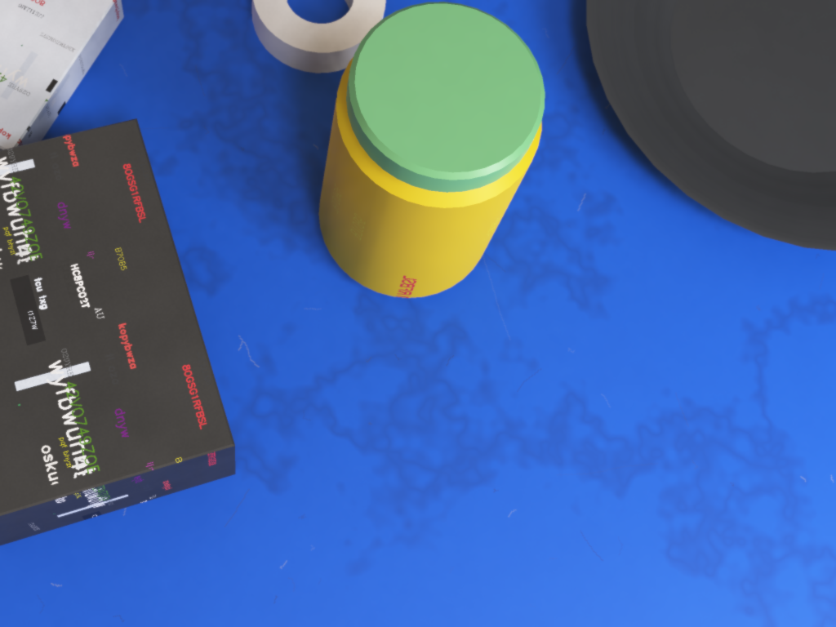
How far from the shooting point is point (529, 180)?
0.59 metres

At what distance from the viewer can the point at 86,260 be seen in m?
0.48

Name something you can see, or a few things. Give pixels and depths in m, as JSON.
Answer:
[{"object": "jar", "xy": [428, 146], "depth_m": 0.442}]

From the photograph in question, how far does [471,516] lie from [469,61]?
0.20 m

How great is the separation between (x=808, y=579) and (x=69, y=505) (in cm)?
31.3

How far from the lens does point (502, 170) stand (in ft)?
1.47

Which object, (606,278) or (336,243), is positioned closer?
(336,243)

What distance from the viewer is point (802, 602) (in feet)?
1.78

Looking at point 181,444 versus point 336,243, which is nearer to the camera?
point 181,444

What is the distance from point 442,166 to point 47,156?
16.5 cm

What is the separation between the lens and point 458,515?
53.4cm

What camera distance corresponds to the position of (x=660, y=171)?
0.57m

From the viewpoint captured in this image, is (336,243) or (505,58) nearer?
(505,58)

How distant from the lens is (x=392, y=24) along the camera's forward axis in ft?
1.49

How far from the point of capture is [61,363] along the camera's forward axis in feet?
1.54

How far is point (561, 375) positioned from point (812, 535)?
0.428 feet

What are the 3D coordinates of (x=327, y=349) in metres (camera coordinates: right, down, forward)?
(-0.039, 0.016, 0.549)

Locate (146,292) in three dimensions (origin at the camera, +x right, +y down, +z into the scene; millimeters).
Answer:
(-105, -8, 484)
